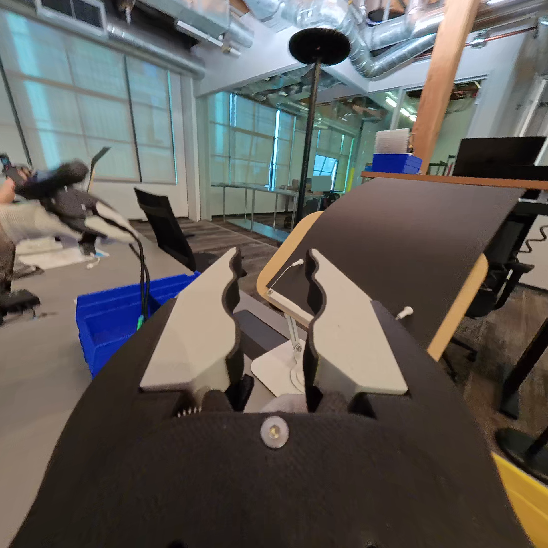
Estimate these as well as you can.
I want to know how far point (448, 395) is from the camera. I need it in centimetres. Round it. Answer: 6 centimetres
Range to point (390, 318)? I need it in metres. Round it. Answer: 0.08 metres
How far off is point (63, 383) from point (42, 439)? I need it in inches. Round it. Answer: 4 inches
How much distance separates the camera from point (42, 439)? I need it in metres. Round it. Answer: 0.33 metres
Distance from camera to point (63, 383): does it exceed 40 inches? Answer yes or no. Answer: no
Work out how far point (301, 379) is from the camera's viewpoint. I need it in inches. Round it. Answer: 18 inches
